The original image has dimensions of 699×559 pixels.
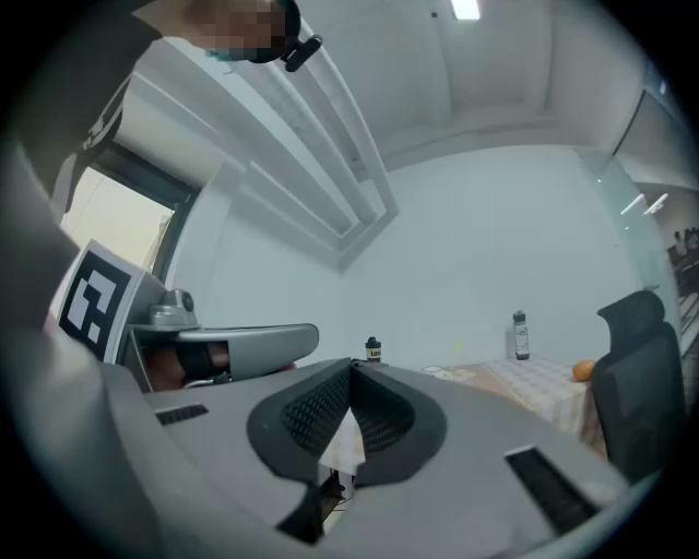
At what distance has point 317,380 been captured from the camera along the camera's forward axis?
7.2 centimetres

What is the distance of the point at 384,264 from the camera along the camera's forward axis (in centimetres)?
119.2

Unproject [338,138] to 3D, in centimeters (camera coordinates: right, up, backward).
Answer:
(-15.6, 177.6, -173.8)

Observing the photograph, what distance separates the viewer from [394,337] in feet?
3.365

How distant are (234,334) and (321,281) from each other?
3.369 ft

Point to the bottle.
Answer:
(521, 335)

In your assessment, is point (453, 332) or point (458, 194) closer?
point (453, 332)

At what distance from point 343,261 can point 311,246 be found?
1.179 feet

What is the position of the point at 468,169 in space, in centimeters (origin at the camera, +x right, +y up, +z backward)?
(97.0, 88.5, -104.5)

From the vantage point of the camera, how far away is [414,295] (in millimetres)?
1039

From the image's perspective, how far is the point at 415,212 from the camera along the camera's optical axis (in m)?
1.182

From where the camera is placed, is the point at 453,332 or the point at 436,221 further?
the point at 436,221

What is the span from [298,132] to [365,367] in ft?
3.255

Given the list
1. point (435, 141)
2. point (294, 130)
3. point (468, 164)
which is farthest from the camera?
point (435, 141)

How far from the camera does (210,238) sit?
1.529 ft

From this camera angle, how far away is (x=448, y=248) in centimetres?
100.5

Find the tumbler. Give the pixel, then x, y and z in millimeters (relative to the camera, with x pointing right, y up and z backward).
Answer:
(374, 351), at (127, -395, -830)

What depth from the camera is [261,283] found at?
71.2cm

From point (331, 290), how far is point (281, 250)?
1.585ft
